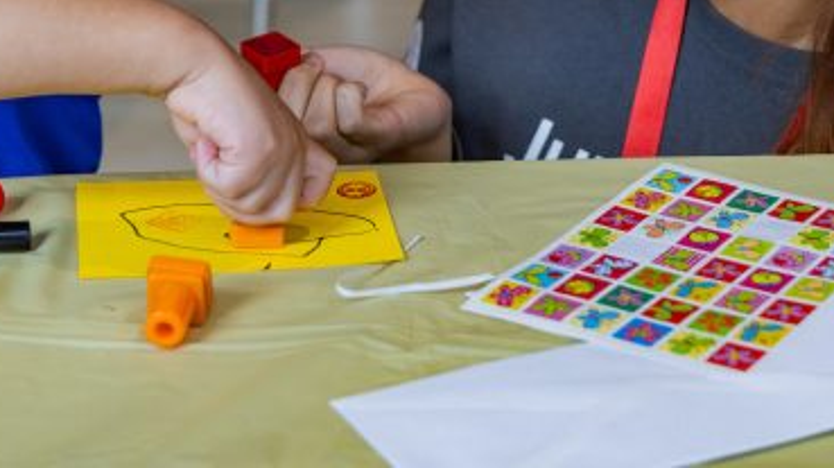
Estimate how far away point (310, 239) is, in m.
1.31
